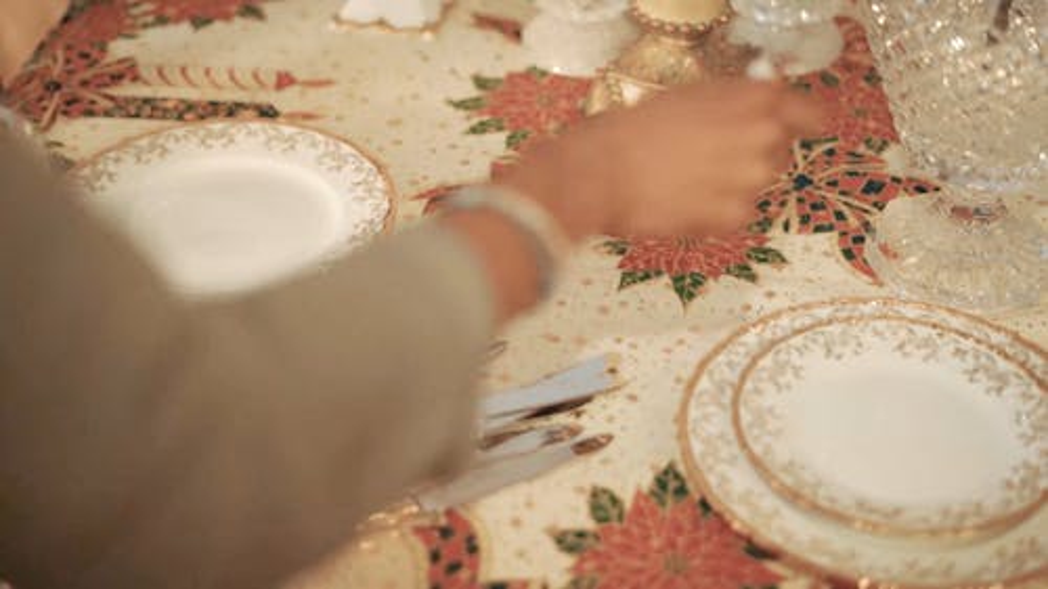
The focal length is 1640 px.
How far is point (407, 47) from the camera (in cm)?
165.8
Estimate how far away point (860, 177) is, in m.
1.47
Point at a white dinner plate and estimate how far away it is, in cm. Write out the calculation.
Pixel: (239, 202)
Edges: (89, 198), (390, 206)
Span in the image = √((390 − 89)² + (206 − 198)²) = 301 px
True span ≈ 25.5 cm
Depth = focal length × true span / span in the image = 1640 × 25.5 / 301 = 138.9 cm
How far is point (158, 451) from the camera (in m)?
0.94
